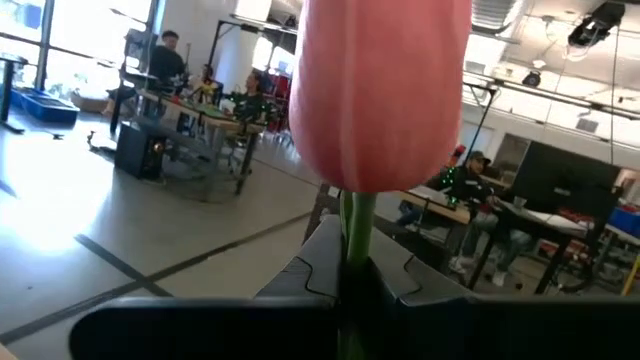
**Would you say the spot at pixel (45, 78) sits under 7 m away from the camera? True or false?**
true

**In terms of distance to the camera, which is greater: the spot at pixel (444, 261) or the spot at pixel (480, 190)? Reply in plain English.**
The spot at pixel (480, 190).

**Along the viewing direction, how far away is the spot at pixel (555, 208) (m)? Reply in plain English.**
It's 2.50 m away.

